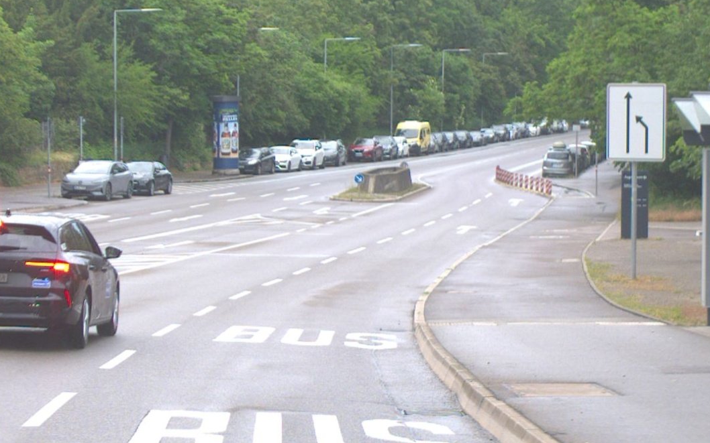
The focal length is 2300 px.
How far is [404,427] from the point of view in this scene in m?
16.6

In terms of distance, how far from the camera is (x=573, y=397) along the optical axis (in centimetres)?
1729

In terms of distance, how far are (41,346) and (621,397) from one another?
28.1 feet

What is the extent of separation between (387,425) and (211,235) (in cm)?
4935

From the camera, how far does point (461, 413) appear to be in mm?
18548

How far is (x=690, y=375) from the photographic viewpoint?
19272 millimetres

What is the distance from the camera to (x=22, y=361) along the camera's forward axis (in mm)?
22110

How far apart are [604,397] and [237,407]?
9.18 feet

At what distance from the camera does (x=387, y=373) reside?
2254 cm

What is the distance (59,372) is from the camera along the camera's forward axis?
20.3m

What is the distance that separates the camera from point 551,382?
19.1 metres

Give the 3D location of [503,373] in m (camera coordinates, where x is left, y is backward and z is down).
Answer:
(-1.28, -19.83, 1.30)

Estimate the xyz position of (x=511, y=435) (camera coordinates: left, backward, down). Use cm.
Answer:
(-108, -1598, 147)

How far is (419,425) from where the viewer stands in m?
17.1

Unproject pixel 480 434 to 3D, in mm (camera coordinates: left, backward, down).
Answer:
(-895, -16403, 1509)

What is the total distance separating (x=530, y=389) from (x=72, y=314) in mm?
6754

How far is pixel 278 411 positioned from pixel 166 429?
179 cm
